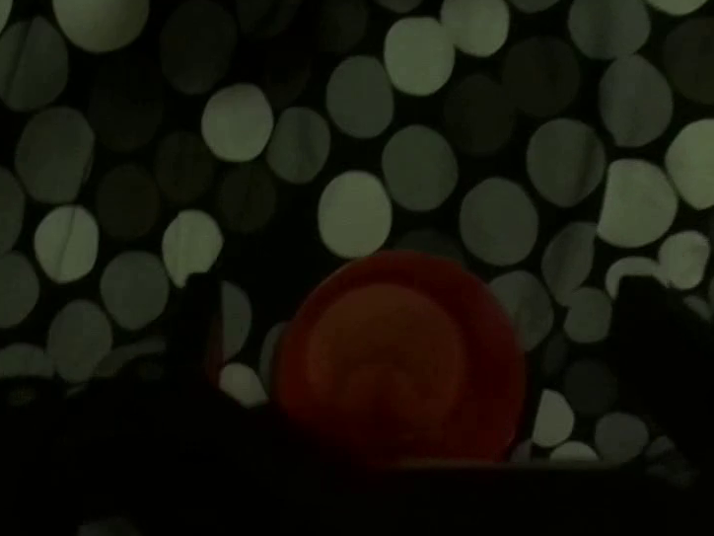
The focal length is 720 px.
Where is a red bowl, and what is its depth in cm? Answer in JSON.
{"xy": [391, 356], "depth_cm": 38.7}
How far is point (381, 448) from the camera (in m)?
0.38
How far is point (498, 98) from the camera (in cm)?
38.7
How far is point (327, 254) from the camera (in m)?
0.39
